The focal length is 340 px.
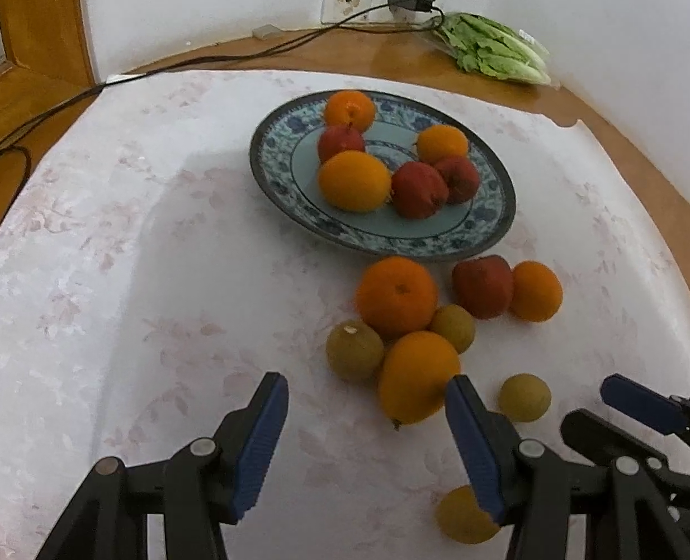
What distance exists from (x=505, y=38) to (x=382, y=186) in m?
0.432

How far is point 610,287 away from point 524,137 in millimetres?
183

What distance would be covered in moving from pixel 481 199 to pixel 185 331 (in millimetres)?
195

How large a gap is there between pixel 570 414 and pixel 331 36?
1.672ft

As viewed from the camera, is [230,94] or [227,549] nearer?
[227,549]

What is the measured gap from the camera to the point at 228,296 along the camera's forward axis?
15.8 centimetres

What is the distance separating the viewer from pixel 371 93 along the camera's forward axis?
0.834 feet

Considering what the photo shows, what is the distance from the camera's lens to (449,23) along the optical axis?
38.4 centimetres

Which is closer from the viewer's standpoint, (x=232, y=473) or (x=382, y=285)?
(x=232, y=473)

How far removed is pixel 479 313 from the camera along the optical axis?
0.158m

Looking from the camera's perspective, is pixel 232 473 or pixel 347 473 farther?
pixel 347 473

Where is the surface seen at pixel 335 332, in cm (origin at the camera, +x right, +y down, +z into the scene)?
(-0.4, 2.1, 13.5)

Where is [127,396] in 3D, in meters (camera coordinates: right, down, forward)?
(-0.096, 0.050, 0.123)

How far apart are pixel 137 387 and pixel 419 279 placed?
0.133m

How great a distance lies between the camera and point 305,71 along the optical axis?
315 millimetres

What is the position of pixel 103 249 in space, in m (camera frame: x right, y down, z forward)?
(-0.138, -0.018, 0.160)

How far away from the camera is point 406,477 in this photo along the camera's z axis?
4.86 inches

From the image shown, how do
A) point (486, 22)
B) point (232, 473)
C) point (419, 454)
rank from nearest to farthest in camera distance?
point (232, 473), point (419, 454), point (486, 22)

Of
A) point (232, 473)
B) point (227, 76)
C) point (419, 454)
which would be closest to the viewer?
point (232, 473)

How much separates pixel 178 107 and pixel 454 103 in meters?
0.270

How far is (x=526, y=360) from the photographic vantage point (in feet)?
0.528

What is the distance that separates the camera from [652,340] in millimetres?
180

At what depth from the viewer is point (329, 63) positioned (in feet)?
1.114
